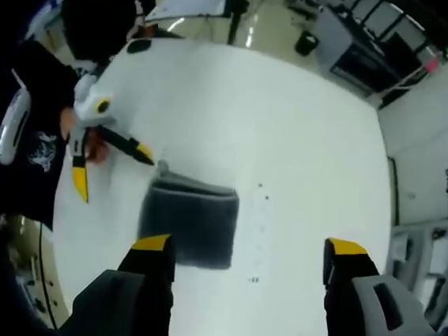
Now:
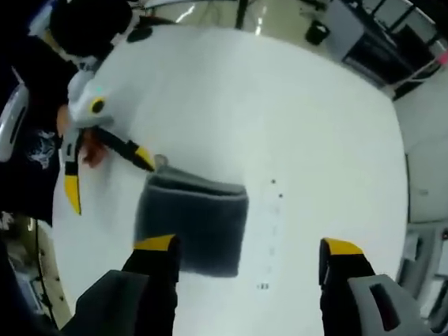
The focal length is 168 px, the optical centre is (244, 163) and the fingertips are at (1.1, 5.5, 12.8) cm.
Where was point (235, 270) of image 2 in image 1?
[228, 263]
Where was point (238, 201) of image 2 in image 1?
[230, 201]
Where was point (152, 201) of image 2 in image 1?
[155, 201]
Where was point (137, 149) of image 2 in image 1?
[138, 145]
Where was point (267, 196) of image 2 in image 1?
[256, 198]
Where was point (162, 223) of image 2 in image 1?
[162, 217]
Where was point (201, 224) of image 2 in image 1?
[196, 219]
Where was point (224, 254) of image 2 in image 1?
[217, 248]
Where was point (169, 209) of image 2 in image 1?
[169, 206]
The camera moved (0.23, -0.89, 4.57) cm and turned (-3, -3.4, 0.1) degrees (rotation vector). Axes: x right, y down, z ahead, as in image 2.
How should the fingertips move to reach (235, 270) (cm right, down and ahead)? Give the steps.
In image 1: (228, 263)
Lens distortion: too large to triangulate
Depth ≈ 24.3 cm
Right of the camera ≈ -1.4 cm
Down from the camera ≈ 18.2 cm
From the fingertips = (right, down, depth) - fingertips = (-1.4, 18.2, 24.3) - (1.1, 5.5, 12.8) = (-2.5, 12.7, 11.5) cm
If I closed now, would that point be between the fingertips? no
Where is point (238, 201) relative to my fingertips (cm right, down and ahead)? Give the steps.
In image 1: (230, 201)
Lens distortion: small
With the camera's turn undone = (230, 201) rotated by (3, 3.4, -0.1) degrees = (240, 192)
Parallax in y = 192 - 201 = -9 px, too small to triangulate
Depth ≈ 25.8 cm
Right of the camera ≈ -0.8 cm
Down from the camera ≈ 6.0 cm
From the fingertips = (right, down, depth) - fingertips = (-0.8, 6.0, 25.8) - (1.1, 5.5, 12.8) = (-1.9, 0.5, 13.0) cm
If I closed now, would that point be between the fingertips? no
